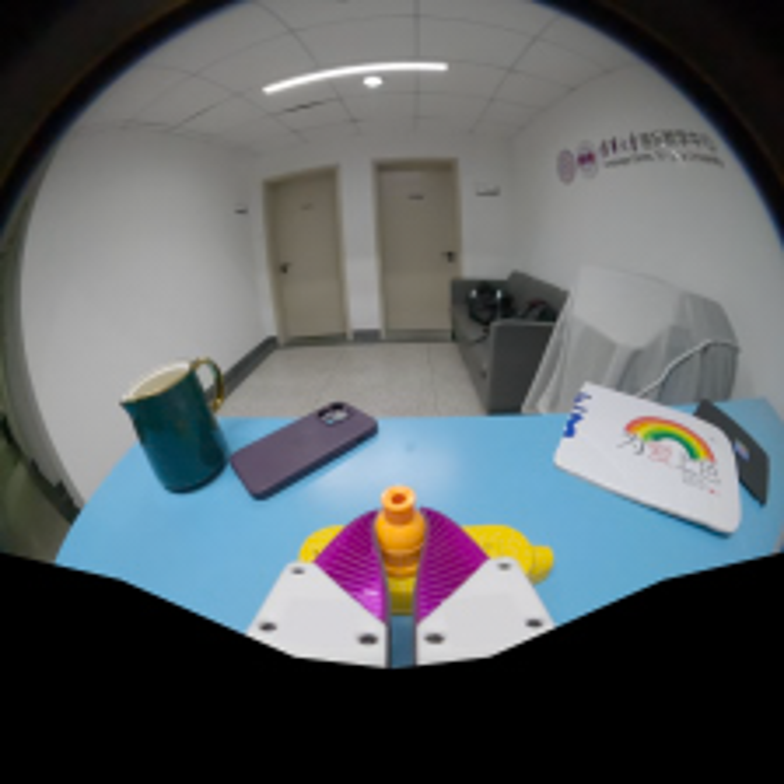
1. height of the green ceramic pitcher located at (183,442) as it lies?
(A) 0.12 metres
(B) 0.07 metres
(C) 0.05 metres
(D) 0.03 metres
A
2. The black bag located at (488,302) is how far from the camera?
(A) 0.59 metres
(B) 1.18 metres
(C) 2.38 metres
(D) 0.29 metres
C
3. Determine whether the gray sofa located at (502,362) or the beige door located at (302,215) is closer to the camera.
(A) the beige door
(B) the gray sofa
B
